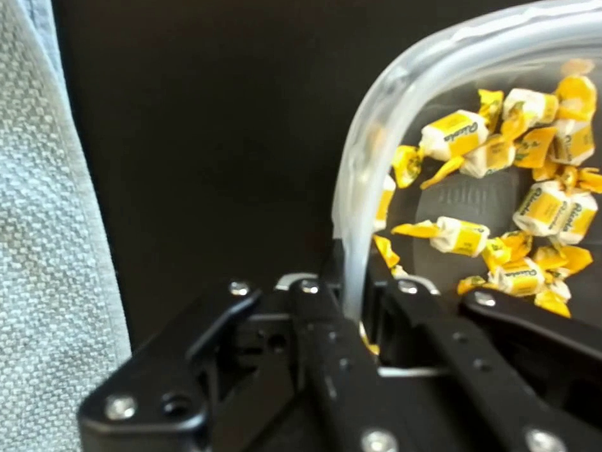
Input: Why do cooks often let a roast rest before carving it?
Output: Resting helps the meat hold on to more of its juices when it's sliced.
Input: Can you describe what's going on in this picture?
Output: A black gripper is at the rim of a clear container holding yellow and white wrapped candies, with a pale woven fabric off to the left on a dark surface.
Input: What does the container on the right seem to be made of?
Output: It seems to be made of clear plastic.
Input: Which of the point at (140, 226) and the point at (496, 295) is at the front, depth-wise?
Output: the point at (496, 295)
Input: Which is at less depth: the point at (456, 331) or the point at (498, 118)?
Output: the point at (456, 331)
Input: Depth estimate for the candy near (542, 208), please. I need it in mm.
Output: about 206 mm
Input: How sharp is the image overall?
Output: Somewhat soft and slightly blurry
